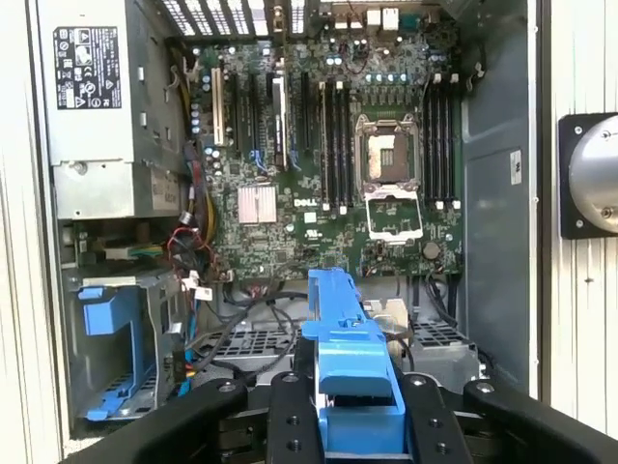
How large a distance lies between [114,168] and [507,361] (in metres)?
0.403

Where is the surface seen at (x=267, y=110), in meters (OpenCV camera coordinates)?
(-0.049, -0.152, 0.459)

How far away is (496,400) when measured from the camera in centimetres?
10.5

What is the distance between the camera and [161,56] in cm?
38.3

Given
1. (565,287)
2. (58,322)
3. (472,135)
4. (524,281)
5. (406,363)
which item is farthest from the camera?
(565,287)

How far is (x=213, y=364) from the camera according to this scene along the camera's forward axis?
39.2 centimetres

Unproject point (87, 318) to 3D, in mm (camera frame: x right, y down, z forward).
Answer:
(-189, 69, 324)

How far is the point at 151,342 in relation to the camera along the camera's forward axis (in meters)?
0.393

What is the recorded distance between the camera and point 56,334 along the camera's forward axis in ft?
1.034

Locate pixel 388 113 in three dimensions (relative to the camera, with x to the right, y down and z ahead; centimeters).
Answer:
(9.7, -15.0, 46.2)

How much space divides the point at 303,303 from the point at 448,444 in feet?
1.346

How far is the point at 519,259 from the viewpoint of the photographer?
34.9 centimetres

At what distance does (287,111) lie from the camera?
38.9cm

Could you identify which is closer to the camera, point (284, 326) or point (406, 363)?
point (406, 363)

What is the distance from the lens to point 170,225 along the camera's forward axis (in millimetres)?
461

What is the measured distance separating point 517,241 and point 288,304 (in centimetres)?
27.1

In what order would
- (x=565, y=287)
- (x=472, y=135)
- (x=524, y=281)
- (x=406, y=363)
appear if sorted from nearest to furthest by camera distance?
(x=524, y=281)
(x=406, y=363)
(x=472, y=135)
(x=565, y=287)

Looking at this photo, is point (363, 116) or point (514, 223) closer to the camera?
point (514, 223)

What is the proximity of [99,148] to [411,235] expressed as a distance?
32.6 centimetres

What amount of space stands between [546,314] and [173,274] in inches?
14.03

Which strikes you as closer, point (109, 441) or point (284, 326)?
point (109, 441)

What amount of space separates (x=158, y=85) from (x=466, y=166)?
1.176ft

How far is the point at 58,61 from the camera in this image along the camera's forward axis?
0.303m
